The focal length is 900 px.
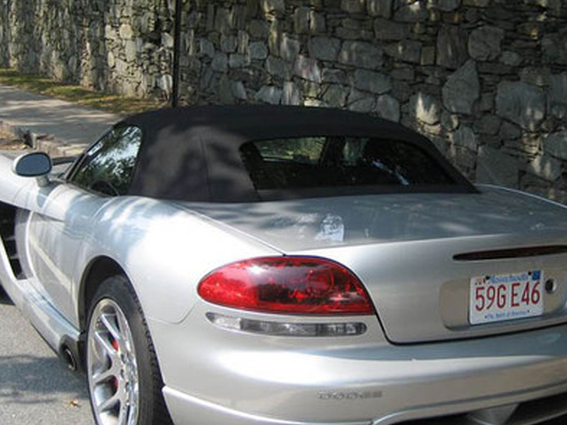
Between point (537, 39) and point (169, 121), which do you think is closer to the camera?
point (169, 121)

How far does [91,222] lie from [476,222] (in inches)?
65.1

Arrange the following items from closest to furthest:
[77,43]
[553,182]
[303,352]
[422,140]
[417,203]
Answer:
[303,352] → [417,203] → [422,140] → [553,182] → [77,43]

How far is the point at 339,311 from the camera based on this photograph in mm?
2890

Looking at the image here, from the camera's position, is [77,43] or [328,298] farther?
[77,43]

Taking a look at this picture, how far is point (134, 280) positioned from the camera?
3335mm

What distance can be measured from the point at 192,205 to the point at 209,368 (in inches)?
31.8

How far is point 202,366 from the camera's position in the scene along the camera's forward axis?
3.00 metres

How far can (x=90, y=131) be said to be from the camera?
13643mm

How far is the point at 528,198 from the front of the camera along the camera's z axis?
13.3ft

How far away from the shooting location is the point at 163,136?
3992mm

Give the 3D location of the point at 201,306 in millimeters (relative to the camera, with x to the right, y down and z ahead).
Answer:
(-275, 314, 3017)

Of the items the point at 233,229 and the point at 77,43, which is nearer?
the point at 233,229

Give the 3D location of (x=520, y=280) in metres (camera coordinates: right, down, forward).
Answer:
(0.84, 0.24, 3.13)

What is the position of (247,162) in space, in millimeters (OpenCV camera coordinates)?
(-151, -212, 3773)

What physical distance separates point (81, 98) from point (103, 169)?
15.0 meters

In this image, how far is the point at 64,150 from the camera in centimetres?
1186

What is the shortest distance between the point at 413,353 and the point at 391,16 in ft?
22.9

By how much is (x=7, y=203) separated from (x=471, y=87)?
15.3ft

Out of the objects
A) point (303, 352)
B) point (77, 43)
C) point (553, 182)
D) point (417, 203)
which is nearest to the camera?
point (303, 352)

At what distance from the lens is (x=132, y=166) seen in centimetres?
409

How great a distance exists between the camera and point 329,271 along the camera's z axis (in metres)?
2.92

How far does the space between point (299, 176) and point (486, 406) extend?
137 centimetres
